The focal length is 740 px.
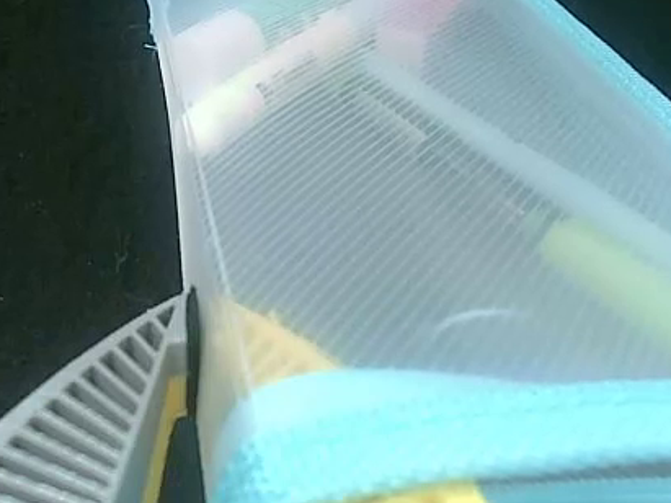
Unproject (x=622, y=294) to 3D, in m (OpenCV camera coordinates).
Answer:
(0.081, 0.012, 0.219)

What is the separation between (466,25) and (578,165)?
0.221ft

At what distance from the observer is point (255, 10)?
0.837 ft

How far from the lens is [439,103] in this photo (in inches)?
10.03

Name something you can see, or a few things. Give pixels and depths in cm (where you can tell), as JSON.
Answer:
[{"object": "green marker", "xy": [640, 293], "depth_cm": 22.0}, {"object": "pouch", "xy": [422, 240]}]

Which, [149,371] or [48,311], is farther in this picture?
[48,311]

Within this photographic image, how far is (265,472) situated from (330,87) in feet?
0.595

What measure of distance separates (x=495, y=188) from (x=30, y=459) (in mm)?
174

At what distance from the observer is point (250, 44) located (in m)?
0.249

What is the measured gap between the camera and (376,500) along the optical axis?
0.085 meters

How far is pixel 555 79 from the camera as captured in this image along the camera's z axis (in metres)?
0.259

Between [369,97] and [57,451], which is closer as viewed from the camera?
[57,451]

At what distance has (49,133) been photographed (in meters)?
0.249

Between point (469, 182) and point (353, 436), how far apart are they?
0.156 meters

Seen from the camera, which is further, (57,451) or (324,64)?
(324,64)

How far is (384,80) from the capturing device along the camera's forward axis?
0.838ft

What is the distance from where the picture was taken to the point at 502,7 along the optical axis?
0.274 m

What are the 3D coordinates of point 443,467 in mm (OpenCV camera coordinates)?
(12, 25, 89)
